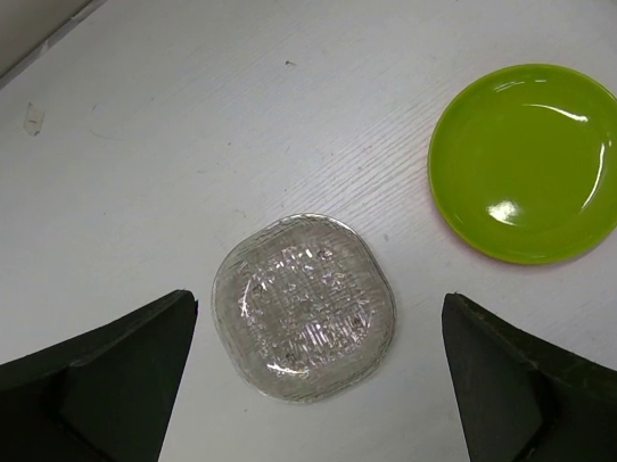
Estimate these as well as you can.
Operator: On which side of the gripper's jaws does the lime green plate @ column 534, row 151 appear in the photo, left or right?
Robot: right
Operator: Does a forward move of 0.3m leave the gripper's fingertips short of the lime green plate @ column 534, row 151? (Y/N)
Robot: N
